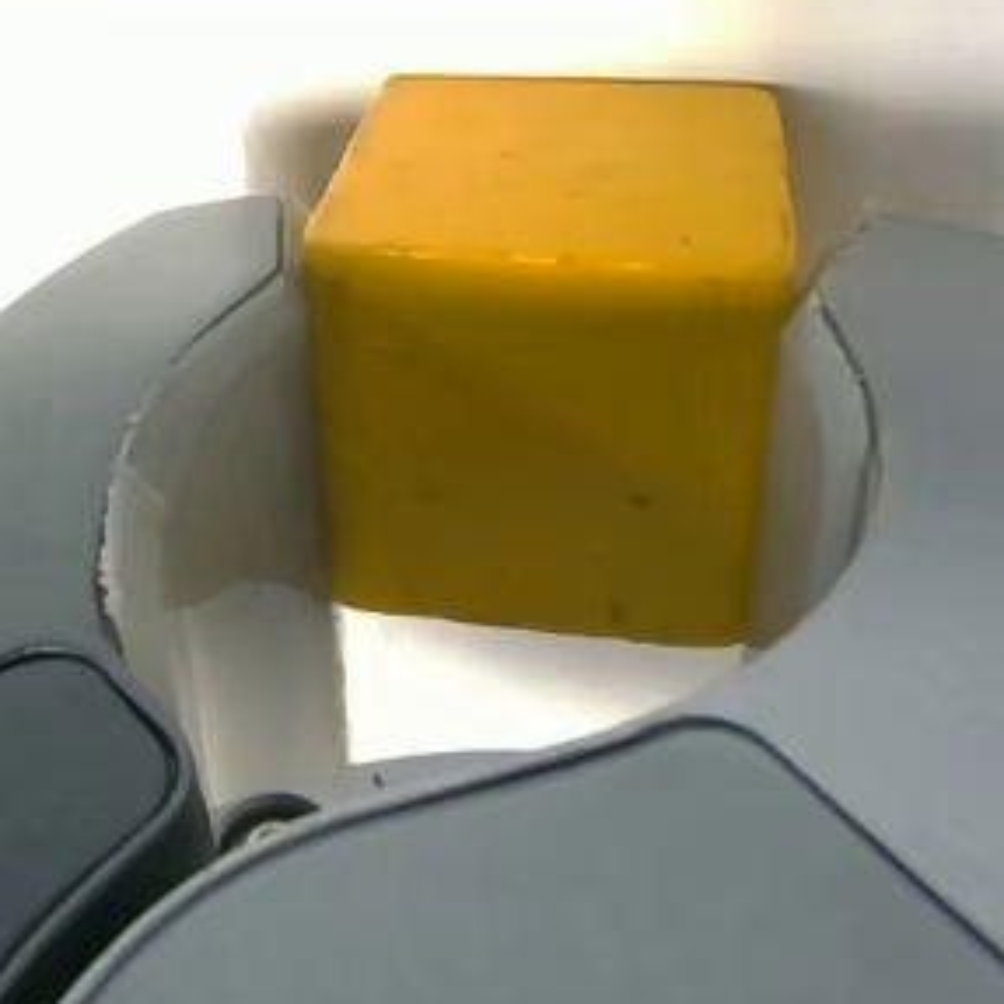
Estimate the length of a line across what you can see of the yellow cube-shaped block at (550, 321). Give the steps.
Physical size ≈ 5.5 cm
Endpoints: (540, 630), (558, 78)
Size in pixels = √((558 - 540)² + (630 - 78)²) = 552 px
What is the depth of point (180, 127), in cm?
15.6
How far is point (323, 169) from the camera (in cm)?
15.5
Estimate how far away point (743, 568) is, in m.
0.11
